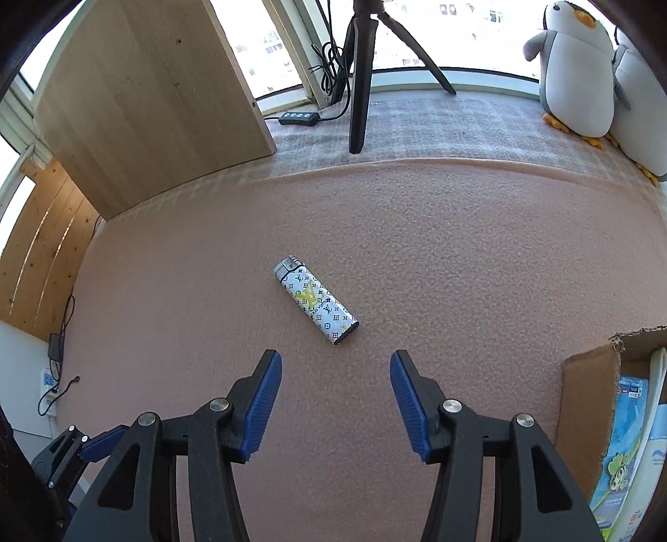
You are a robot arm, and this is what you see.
1. Tell me how far it is between the pink felt mat near <417, 234> and the tripod near <361, 84>.
A) 7 inches B) 11 inches C) 30 inches D) 18 inches
A)
2. What width must the gripper clear to close on the patterned lighter near <316, 305>? Round it.
1 inch
3. Range to the tripod near <361, 84>?
A) 15 inches B) 8 inches
B)
